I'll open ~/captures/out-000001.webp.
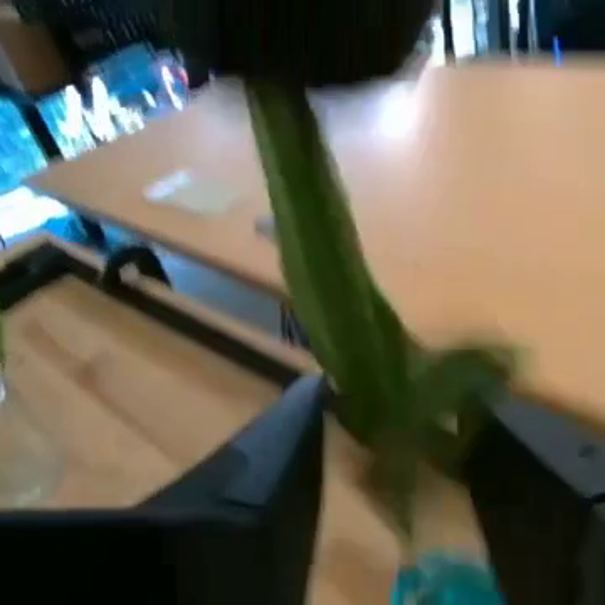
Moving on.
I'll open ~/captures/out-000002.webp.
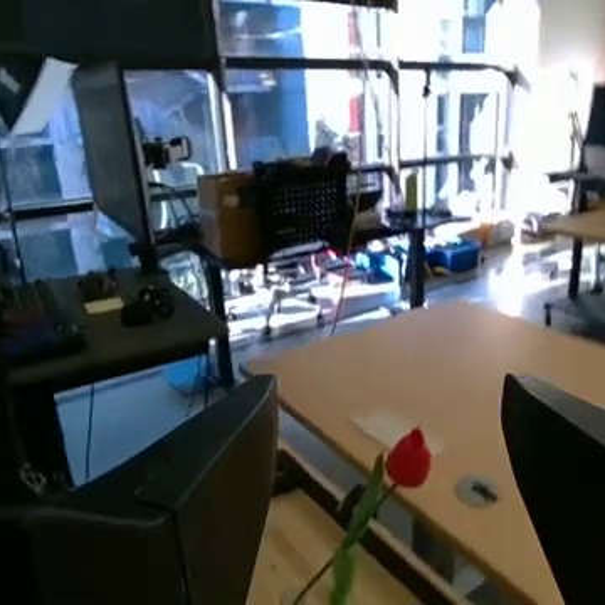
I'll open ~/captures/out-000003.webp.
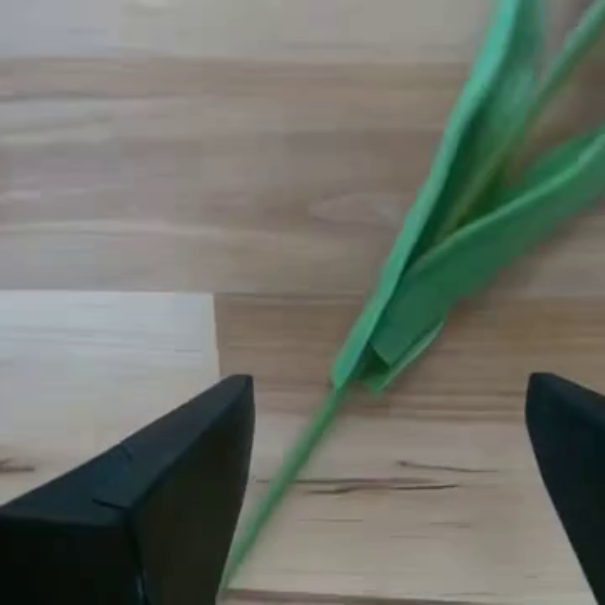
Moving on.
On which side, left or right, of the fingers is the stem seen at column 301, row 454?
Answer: Left
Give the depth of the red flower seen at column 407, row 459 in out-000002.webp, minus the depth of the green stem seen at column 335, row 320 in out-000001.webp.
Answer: 34.2 cm
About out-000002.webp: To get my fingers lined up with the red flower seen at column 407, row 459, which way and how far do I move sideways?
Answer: Right: 3.9 cm
